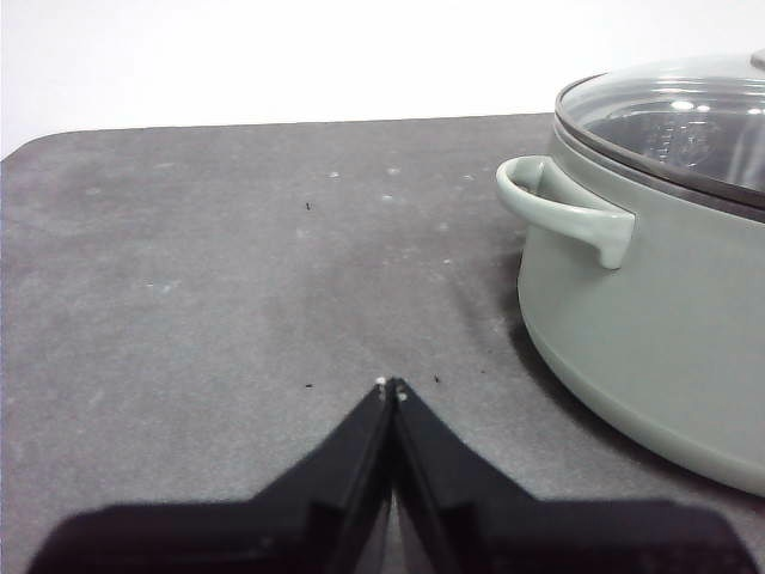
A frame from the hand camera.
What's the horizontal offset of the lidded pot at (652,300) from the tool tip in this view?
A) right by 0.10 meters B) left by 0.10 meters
A
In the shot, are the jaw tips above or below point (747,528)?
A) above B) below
A
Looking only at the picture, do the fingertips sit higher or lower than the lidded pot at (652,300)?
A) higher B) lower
B
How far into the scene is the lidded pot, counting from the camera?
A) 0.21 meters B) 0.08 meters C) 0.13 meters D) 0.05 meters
A
